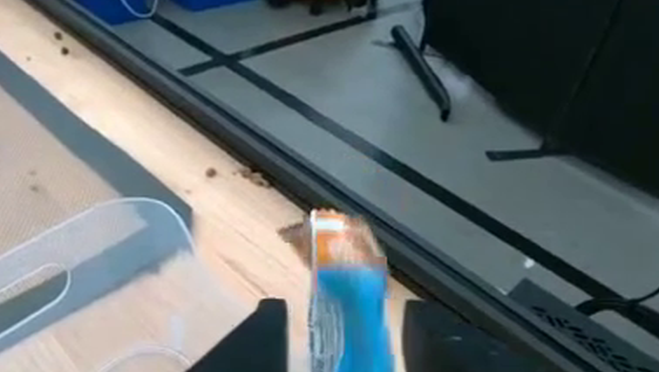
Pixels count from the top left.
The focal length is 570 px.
Say the depth of the point at (614, 159). (Unit: metres)
1.93 meters.

What distance separates the point at (570, 276) from the point at (431, 84)? (Unit: metres)
1.02 meters.

Which one's nearer, the point at (210, 163) or the point at (562, 110)?
The point at (210, 163).

Of the point at (222, 371) and the point at (431, 84), which one is farther from the camera?
The point at (431, 84).

Is the point at (58, 152) less than 0.16 meters out from the lens? (yes/no)
No.

What distance separates the point at (570, 276) from the camera? (Unit: metres)
1.56 meters.

